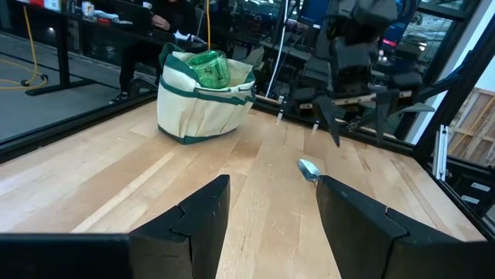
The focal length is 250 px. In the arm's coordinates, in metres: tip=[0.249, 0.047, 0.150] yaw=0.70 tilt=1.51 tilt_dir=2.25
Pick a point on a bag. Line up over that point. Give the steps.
Bag: at (202, 112)
Where the gripper would land: below the image
Offset right in the image ≈ -0.074 m
Offset up in the image ≈ 0.338 m
Image right, in the arm's axes = (cos(yaw), sin(yaw)) = (cos(0.70), sin(0.70)) = (0.765, 0.644)
Image up, in the arm's axes = (-sin(yaw), cos(yaw)) = (-0.644, 0.765)
Move = offset right * image right + offset up * image up = -0.074 * (0.765, 0.644) + 0.338 * (-0.644, 0.765) = (-0.274, 0.211) m
Target = tip + move = (0.249, 0.047) + (-0.274, 0.211) = (-0.025, 0.258) m
Distance to move = sqrt((-0.274)^2 + 0.211^2) = 0.346 m
Lined up before the move (within 0.02 m)? 0.346 >= 0.02, so no
